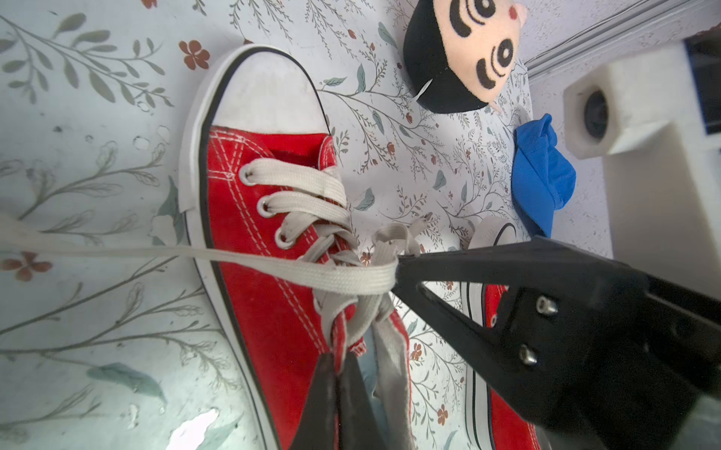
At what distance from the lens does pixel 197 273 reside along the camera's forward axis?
127 mm

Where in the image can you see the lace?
(272,265)

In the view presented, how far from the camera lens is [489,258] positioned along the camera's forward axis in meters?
0.100

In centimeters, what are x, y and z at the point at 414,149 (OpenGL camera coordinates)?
(7.3, 7.1, -25.8)

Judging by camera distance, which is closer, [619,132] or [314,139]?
[619,132]

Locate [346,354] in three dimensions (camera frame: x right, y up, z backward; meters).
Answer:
(0.001, -0.042, -0.087)

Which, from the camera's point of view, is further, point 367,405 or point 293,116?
point 293,116

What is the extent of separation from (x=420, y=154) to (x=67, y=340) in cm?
27.3

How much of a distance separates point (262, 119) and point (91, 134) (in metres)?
0.074

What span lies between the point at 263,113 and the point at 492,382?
163mm

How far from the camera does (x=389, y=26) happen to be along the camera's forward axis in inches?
10.14

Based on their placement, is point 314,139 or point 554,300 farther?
point 314,139

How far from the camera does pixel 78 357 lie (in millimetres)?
99

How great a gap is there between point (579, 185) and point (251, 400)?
0.775m

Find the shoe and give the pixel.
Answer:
[269,296]

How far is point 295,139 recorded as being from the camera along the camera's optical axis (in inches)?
5.81

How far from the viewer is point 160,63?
129 millimetres

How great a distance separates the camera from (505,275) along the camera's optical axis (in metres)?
0.097

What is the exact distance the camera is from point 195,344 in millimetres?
124
